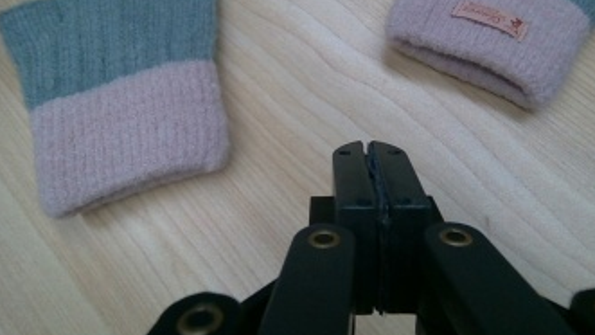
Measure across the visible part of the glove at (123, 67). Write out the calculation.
True span ≈ 8.9 cm
Edges: (20, 76), (211, 60)
Apparent span = √((211 - 20)² + (76 - 60)²) = 192 px
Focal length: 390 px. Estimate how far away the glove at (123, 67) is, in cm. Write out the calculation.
Distance from the camera = focal length × true span / apparent span = 390 × 8.9 / 192 = 18.1 cm
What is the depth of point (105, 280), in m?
0.163
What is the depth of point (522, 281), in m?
0.060
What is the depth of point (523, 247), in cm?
15.9
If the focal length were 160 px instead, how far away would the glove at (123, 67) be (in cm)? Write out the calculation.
Distance from the camera = focal length × true span / apparent span = 160 × 8.9 / 192 = 7.4 cm
